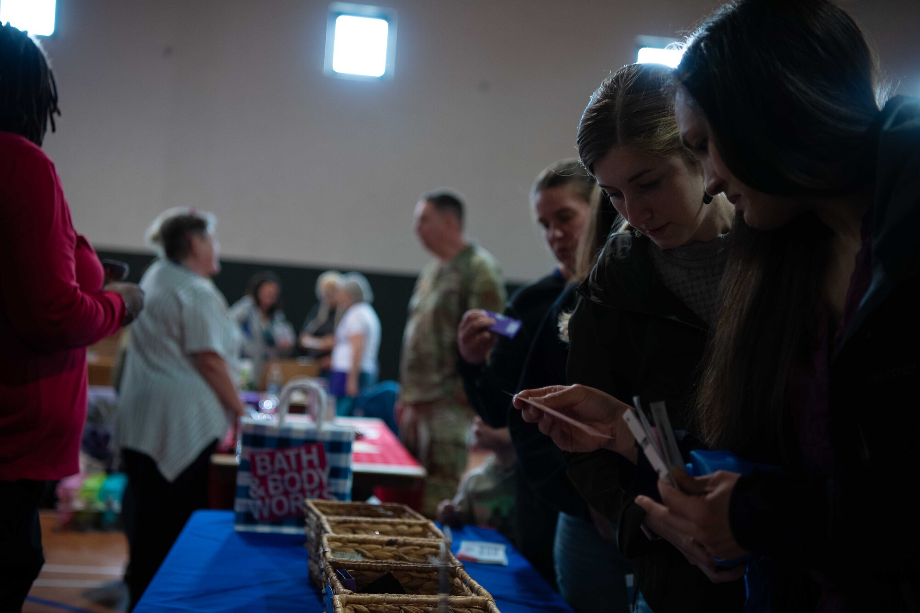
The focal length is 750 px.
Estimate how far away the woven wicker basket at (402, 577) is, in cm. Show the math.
Edge pixels: (324, 579), (477, 582)
True size ≈ 22.2 cm
Apparent size = √((477 − 324)² + (582 − 579)²) = 153 px
Depth = focal length × true size ÷ apparent size = 750 × 22.2 ÷ 153 = 108.8 cm
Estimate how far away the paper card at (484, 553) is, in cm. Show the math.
Edge pixels: (456, 553), (507, 558)
True size ≈ 10.3 cm
Apparent size = √((507 − 456)² + (558 − 553)²) = 51 px
Depth = focal length × true size ÷ apparent size = 750 × 10.3 ÷ 51 = 151.5 cm
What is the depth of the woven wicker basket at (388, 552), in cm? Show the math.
Edge pixels: (320, 551), (439, 551)
True size ≈ 19.1 cm
Apparent size = 439 − 320 = 119 px
Depth = focal length × true size ÷ apparent size = 750 × 19.1 ÷ 119 = 120.4 cm
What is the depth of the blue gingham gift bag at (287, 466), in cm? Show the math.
Edge pixels: (296, 379), (296, 533)
True size ≈ 33.8 cm
Apparent size = 533 − 379 = 154 px
Depth = focal length × true size ÷ apparent size = 750 × 33.8 ÷ 154 = 164.6 cm
